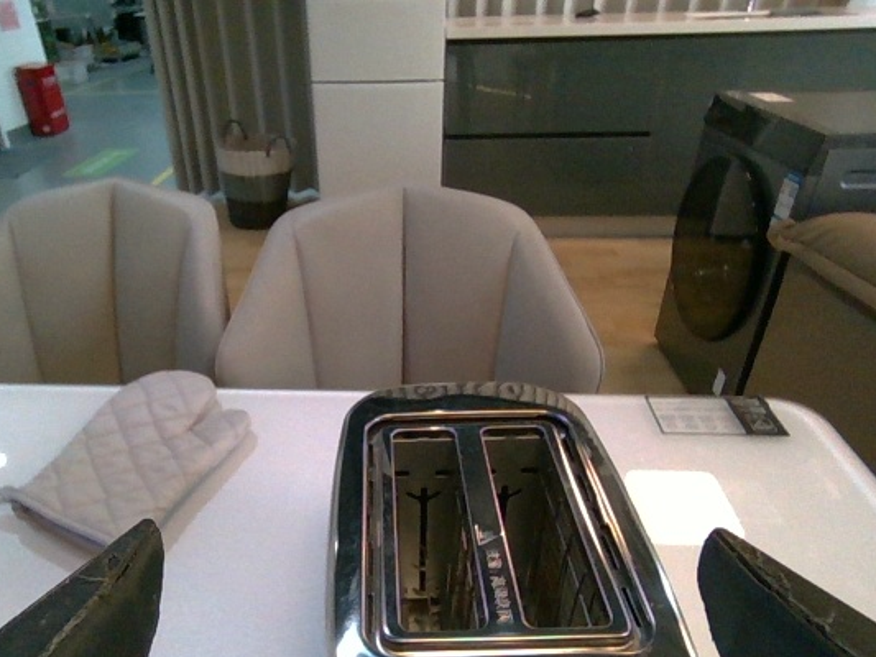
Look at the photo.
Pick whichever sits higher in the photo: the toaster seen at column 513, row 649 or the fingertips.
In the photo, the fingertips appear higher than the toaster seen at column 513, row 649.

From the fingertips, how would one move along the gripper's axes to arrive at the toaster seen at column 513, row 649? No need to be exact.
The toaster is 5 centimetres to the right, 14 centimetres down and 10 centimetres forward.

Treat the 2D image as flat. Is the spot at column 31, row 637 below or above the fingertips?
In the 2D image, the spot at column 31, row 637 is below the fingertips.

